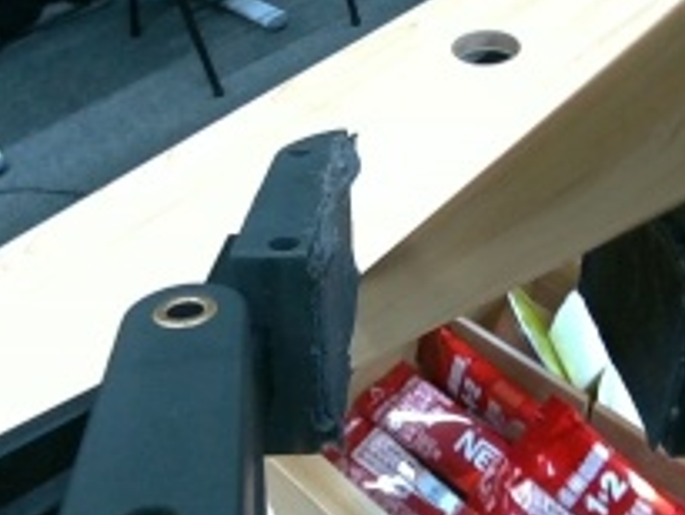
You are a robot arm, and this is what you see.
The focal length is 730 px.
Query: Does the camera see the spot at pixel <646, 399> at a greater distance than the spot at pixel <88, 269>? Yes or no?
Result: No.
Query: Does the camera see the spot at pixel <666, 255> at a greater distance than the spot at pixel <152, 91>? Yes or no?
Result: No.
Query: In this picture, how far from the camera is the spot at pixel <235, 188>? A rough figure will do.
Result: 438 millimeters.
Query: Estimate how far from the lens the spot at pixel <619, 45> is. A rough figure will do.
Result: 490 millimeters.
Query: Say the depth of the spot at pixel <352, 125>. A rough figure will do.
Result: 467 millimeters.
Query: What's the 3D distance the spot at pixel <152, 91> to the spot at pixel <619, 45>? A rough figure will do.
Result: 1461 millimeters.
